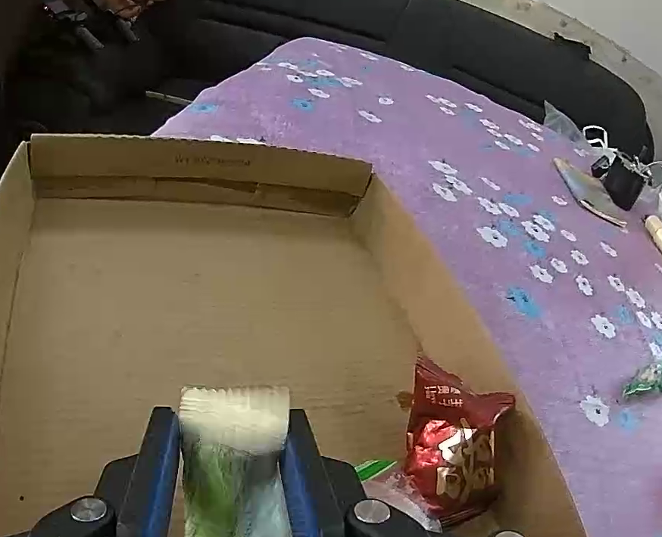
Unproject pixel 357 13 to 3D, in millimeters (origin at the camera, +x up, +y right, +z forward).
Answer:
(798, 123, 1311)

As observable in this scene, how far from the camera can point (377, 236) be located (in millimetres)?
274

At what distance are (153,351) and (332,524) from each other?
12.0 centimetres

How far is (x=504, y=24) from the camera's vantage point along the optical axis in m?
1.36

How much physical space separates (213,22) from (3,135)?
0.80 m

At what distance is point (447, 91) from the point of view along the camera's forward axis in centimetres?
62.3

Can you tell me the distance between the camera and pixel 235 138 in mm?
334

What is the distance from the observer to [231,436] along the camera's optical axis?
0.11 meters

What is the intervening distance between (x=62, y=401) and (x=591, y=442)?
0.27 metres

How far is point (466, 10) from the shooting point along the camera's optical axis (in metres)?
1.35

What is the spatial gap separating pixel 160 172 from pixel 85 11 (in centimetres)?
119.3

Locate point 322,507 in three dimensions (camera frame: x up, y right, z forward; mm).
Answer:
(-45, 0, 80)

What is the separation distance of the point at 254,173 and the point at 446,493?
190 millimetres

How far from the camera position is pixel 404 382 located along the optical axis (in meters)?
0.21

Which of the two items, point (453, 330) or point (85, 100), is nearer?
point (453, 330)

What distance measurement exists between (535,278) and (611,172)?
357 mm

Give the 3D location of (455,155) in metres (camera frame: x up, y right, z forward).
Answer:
(0.111, 0.127, 0.443)

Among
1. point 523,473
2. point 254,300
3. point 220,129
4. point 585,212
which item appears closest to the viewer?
point 523,473

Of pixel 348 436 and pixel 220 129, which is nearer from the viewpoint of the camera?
pixel 348 436

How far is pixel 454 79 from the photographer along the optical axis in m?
1.38

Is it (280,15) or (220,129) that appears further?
(280,15)

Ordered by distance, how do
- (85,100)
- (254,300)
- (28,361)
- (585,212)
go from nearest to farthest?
(28,361) → (254,300) → (585,212) → (85,100)

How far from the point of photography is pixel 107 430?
140 millimetres
